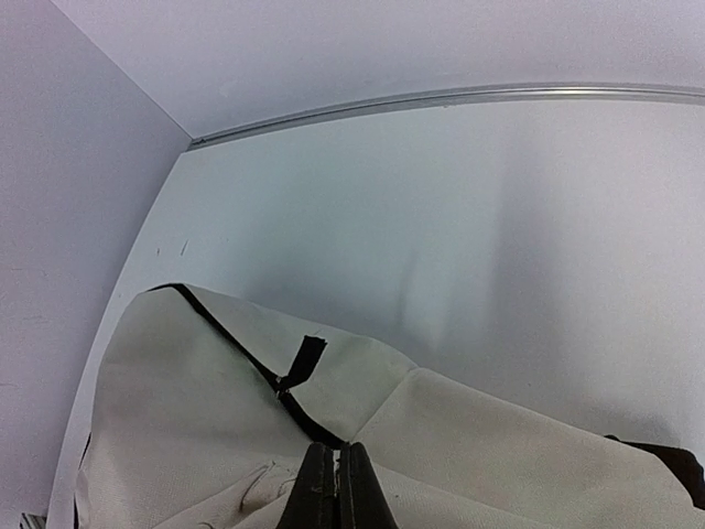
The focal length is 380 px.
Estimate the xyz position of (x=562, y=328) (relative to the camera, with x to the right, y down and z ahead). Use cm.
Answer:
(15.3, 4.5, 23.5)

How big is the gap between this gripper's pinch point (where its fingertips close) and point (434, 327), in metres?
0.197

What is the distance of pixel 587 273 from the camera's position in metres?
0.241

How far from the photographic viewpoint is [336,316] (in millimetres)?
324

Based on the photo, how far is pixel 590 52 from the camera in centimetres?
29.2

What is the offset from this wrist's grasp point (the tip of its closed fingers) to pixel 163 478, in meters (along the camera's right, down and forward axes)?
(-0.100, 0.064, 0.073)

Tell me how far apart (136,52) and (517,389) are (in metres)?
0.666

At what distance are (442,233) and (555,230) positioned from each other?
9.6 cm

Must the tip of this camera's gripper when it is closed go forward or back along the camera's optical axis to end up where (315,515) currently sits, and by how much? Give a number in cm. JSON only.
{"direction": "back", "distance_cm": 3.2}

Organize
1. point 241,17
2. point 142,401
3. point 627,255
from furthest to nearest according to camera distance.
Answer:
point 241,17 → point 627,255 → point 142,401

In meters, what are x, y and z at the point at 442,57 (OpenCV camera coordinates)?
(0.110, -0.233, 0.374)

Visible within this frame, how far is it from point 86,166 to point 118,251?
15.1 cm

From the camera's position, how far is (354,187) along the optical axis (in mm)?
386

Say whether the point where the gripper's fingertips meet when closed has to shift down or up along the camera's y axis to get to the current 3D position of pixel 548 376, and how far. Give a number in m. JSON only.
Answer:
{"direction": "down", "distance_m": 0.024}

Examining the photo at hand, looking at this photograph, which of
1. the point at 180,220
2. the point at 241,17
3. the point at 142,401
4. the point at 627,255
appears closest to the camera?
the point at 142,401

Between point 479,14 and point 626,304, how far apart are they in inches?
11.88

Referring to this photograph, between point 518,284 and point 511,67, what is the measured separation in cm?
25.2

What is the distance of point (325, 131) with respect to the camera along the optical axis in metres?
0.455

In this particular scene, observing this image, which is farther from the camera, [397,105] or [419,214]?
[397,105]

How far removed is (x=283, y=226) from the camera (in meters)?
0.406

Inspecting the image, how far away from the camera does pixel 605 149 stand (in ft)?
0.901

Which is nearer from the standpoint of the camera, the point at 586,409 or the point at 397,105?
the point at 586,409

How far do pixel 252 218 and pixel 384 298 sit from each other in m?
0.207

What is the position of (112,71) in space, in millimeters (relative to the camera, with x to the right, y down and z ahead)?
(-397, -332, 508)

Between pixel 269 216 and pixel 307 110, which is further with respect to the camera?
pixel 307 110

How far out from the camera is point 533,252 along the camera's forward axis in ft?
0.884

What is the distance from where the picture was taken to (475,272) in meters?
0.285
